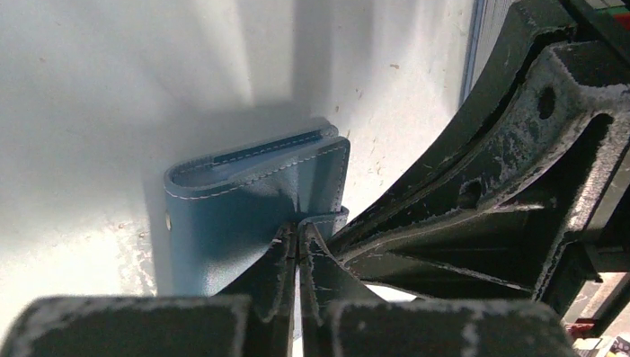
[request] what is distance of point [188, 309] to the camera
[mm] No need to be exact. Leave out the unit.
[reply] 33
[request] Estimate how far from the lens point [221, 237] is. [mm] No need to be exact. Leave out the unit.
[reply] 126
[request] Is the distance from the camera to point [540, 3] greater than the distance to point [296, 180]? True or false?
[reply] false
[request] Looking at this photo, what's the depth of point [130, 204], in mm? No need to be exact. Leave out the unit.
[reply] 115
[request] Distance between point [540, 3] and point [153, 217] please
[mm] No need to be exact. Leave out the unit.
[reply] 129
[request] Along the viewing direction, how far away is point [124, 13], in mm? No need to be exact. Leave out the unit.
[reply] 91
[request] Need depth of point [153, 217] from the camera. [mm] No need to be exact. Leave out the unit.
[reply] 122
